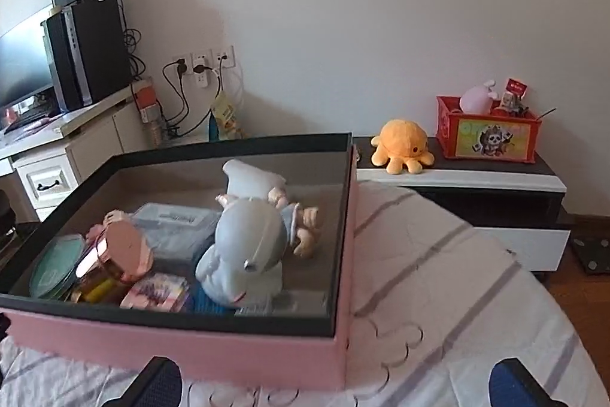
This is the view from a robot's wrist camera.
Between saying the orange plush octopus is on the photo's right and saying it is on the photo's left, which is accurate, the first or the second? The first
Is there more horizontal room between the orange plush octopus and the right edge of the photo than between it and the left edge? No
